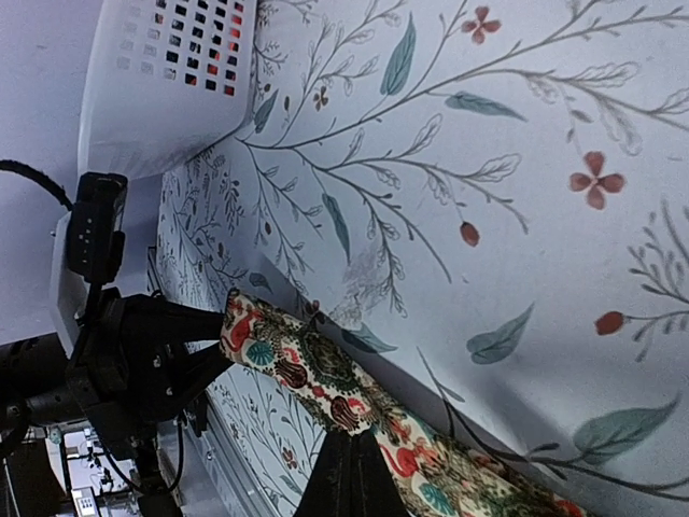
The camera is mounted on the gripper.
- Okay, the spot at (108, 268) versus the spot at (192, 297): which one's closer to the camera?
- Should be the spot at (108, 268).
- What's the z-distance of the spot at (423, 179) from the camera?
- About 0.121 m.
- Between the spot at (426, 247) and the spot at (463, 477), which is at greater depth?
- Looks like the spot at (426, 247).
